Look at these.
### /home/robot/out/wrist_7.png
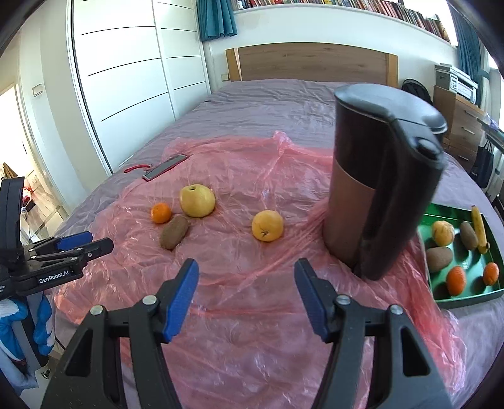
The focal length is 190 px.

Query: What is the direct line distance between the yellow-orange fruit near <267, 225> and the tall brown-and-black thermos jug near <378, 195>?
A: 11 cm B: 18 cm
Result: B
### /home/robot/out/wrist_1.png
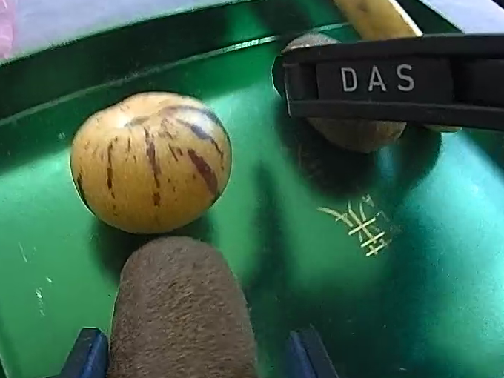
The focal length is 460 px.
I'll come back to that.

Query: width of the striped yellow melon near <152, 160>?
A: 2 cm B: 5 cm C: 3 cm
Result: B
